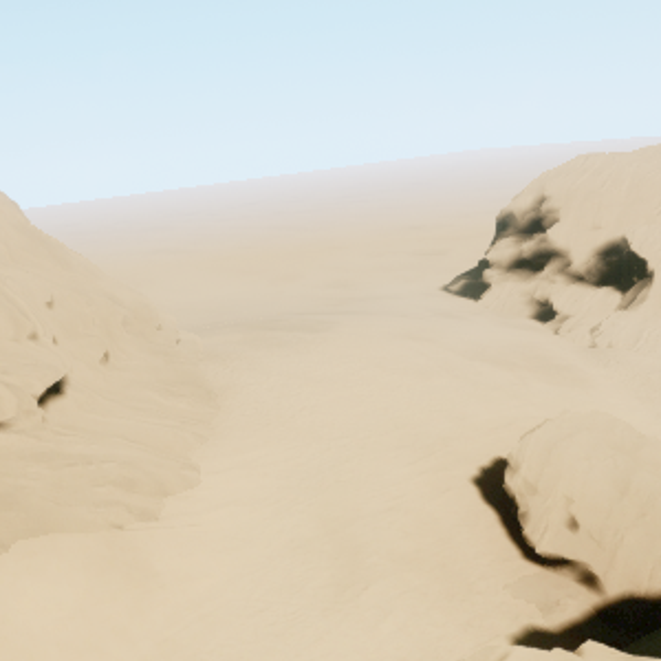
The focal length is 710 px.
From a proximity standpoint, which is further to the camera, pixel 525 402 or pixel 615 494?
pixel 525 402

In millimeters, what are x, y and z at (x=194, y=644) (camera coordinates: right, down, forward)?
(-4761, 11187, 23517)

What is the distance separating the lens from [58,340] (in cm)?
3259

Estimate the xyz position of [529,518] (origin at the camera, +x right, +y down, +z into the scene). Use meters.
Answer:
(8.07, 8.07, 31.05)

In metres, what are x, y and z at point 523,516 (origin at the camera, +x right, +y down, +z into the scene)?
(7.92, 8.09, 31.48)

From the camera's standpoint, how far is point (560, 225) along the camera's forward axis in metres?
84.3

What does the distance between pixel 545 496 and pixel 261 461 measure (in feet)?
40.7

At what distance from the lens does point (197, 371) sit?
40.1 metres

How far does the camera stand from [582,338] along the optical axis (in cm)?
6846

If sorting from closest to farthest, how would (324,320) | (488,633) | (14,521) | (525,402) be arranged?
1. (14,521)
2. (488,633)
3. (525,402)
4. (324,320)

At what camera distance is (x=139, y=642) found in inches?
899

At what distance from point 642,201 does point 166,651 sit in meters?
72.1

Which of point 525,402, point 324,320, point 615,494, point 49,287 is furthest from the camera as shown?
point 324,320

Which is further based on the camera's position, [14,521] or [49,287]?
[49,287]

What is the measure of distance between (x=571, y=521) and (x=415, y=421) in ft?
37.2

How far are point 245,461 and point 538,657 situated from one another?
81.9ft

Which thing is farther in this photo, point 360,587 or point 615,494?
point 615,494

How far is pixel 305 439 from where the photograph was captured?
36.3 meters

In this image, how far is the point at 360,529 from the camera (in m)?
30.2

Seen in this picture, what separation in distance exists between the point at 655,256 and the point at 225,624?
5843 centimetres

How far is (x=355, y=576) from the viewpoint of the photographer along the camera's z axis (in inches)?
1089

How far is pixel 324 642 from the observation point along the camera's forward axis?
24504 mm

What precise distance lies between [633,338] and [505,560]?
128 feet
